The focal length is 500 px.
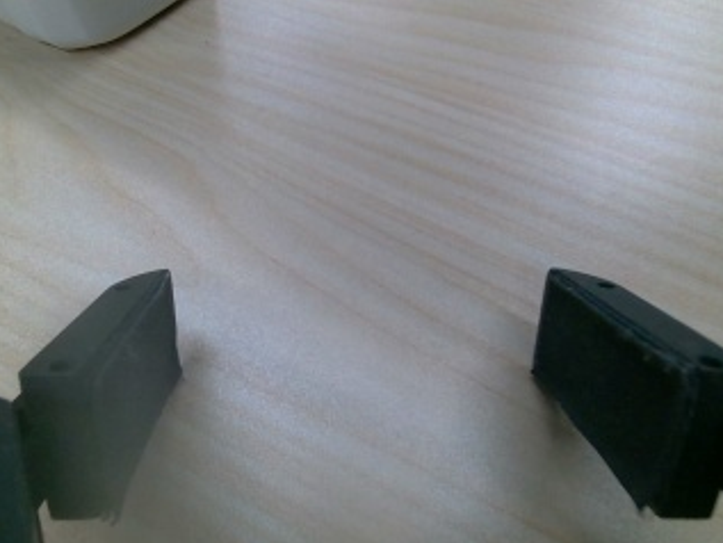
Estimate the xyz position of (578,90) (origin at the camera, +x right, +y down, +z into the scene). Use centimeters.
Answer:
(6.3, -5.3, 15.1)

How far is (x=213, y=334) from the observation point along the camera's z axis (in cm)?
10.7

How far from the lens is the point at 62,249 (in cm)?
11.4

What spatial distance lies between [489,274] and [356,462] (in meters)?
0.05

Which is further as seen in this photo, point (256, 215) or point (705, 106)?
point (705, 106)

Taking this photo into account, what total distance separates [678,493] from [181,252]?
0.10 meters

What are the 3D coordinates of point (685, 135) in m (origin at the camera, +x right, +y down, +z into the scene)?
(0.089, -0.037, 0.145)

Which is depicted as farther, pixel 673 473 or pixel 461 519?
pixel 461 519

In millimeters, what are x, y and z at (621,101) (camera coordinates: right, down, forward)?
(75, -49, 150)

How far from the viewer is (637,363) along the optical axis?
0.07 m

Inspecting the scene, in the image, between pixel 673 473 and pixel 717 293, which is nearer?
pixel 673 473

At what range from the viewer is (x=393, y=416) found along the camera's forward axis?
10.1 cm

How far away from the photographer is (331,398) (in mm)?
102

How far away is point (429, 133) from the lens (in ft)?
0.46

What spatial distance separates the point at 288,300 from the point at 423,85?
7.9cm

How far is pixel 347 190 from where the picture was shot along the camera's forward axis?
0.13m

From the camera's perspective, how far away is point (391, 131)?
0.456 ft

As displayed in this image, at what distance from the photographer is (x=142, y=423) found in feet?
0.24

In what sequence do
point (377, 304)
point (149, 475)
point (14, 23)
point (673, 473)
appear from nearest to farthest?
1. point (673, 473)
2. point (149, 475)
3. point (377, 304)
4. point (14, 23)

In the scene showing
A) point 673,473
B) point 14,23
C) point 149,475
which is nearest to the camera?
point 673,473

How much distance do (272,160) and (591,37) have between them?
0.11 meters

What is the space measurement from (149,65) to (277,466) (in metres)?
0.12
